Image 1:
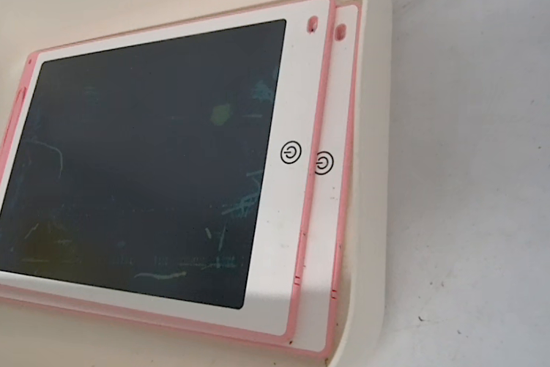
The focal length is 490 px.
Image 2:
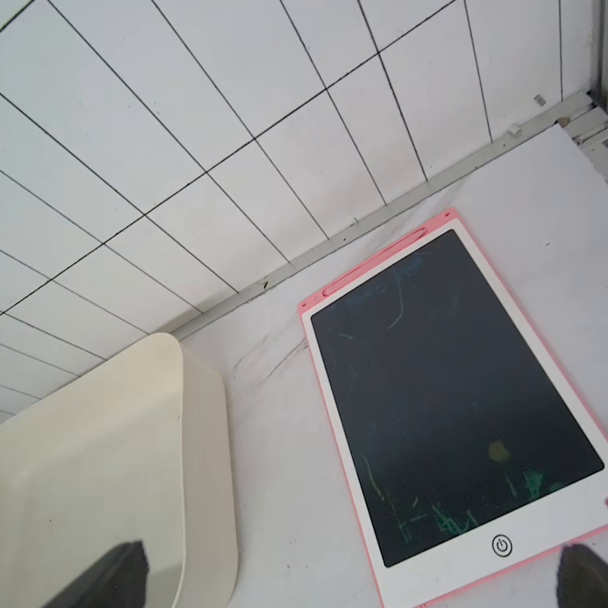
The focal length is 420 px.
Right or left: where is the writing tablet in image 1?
left
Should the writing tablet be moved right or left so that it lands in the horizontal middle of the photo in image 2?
left
